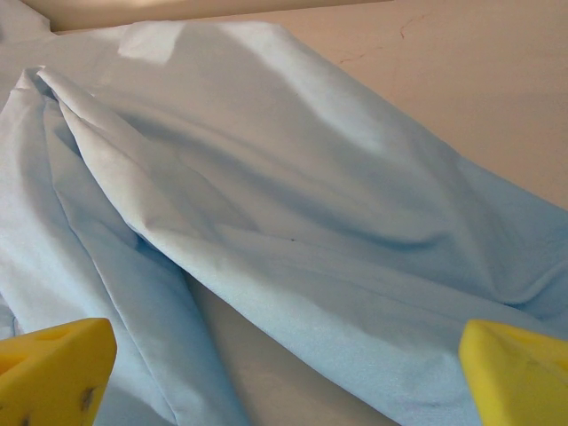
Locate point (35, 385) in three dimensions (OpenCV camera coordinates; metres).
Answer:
(-0.048, 0.034, 0.067)

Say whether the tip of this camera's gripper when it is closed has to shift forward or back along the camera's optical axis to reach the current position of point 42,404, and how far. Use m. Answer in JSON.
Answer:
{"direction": "back", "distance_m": 0.025}

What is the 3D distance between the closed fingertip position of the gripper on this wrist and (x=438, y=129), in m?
0.188

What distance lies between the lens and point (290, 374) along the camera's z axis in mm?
143

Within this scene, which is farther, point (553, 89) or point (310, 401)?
point (553, 89)

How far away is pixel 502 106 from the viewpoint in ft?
0.761

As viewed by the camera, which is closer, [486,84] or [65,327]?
[65,327]

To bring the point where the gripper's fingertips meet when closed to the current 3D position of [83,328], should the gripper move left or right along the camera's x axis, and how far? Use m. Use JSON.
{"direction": "left", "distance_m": 0.049}

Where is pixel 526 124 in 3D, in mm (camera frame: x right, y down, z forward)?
(154, -56, 218)

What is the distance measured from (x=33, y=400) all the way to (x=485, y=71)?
1.029 ft

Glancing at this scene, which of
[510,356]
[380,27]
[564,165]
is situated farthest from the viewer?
[380,27]

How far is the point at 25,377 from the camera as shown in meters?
0.065

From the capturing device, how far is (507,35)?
290mm

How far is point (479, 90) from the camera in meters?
0.246

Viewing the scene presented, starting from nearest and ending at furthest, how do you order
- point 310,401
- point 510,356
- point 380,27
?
point 510,356 → point 310,401 → point 380,27

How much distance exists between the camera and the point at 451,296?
133 mm

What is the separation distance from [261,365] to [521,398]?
0.324ft

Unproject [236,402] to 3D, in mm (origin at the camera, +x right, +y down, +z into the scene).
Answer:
(-18, 77, 140)

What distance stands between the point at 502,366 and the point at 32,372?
0.098 metres

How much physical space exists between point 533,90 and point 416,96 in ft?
0.254

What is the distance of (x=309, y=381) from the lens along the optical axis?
0.462 ft

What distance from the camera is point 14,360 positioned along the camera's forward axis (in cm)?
7.1

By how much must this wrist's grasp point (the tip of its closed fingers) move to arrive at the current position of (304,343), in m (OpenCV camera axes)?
(0.007, 0.012, 0.028)

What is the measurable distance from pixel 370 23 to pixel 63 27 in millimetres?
396

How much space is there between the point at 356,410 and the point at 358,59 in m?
0.266

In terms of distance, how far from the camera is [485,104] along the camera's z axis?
0.236m

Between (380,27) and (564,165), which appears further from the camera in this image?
(380,27)
